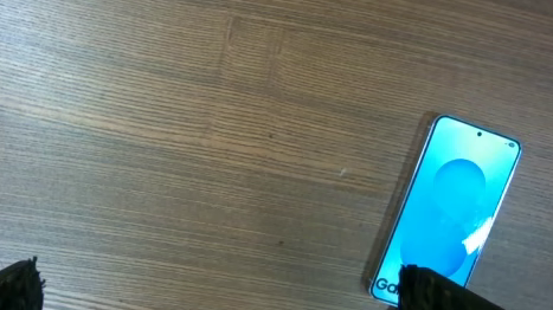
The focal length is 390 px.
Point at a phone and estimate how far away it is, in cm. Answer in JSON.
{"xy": [470, 155], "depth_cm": 27.8}
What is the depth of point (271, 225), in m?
0.284
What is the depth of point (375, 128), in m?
0.282
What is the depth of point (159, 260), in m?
0.283
